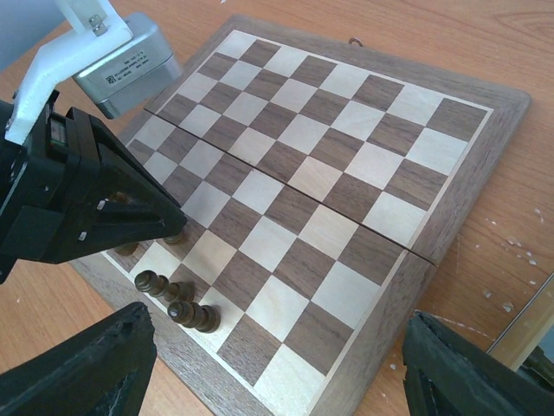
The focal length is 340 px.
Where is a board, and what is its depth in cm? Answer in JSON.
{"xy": [325, 165], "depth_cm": 24.6}
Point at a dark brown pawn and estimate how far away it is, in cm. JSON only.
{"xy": [202, 318], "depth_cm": 20.3}
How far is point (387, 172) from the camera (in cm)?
23.2
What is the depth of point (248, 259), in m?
0.229
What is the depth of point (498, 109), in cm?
23.3
